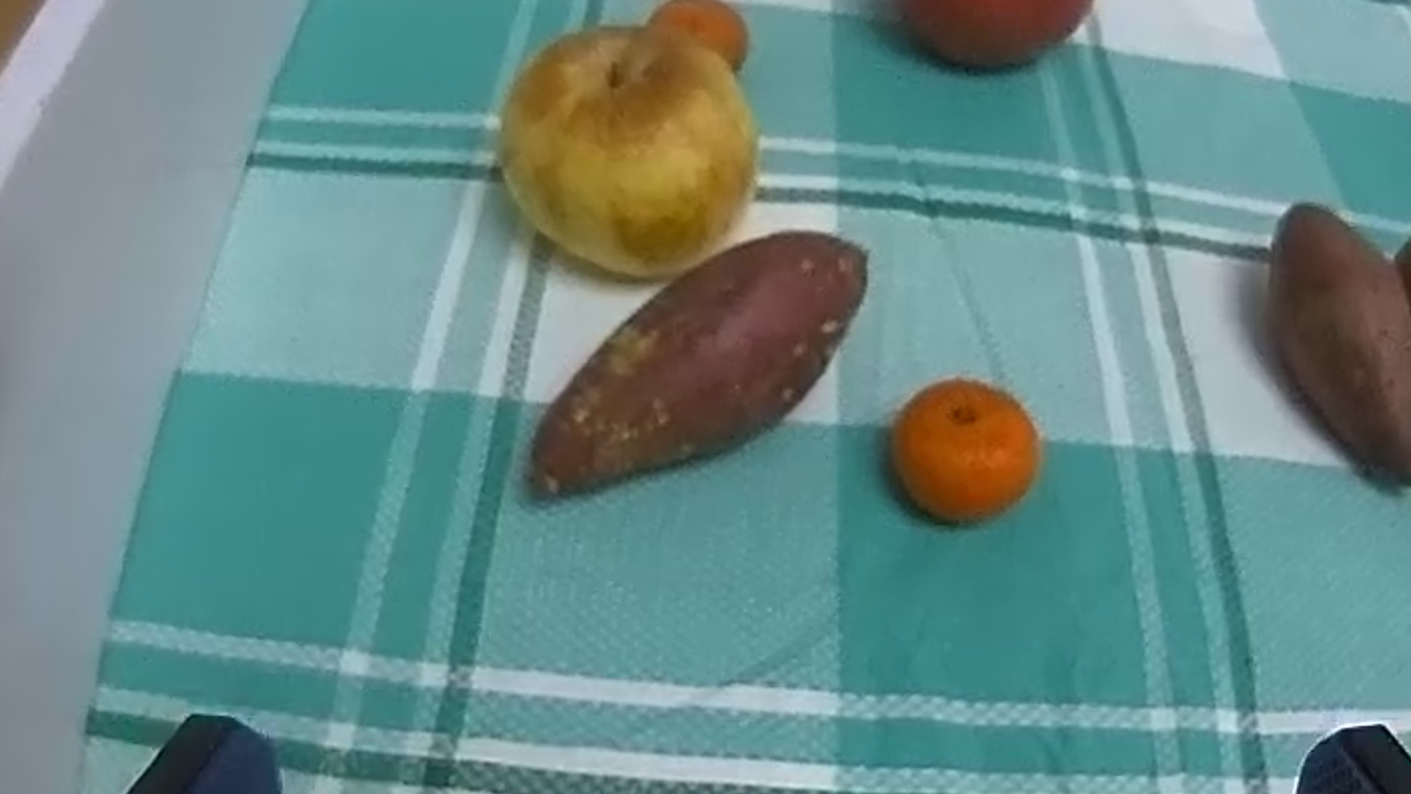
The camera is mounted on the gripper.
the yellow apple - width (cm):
6.3
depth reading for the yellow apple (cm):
29.0
